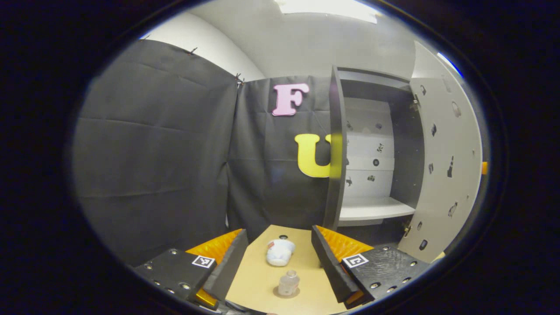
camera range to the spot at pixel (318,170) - 867 mm.
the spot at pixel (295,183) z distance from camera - 915 mm.
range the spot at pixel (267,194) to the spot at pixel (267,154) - 326 mm.
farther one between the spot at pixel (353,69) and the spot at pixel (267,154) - The spot at pixel (267,154).
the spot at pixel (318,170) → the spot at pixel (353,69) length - 694 mm.
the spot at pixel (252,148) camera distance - 1017 mm.
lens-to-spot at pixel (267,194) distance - 960 mm.
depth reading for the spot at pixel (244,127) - 1040 mm.
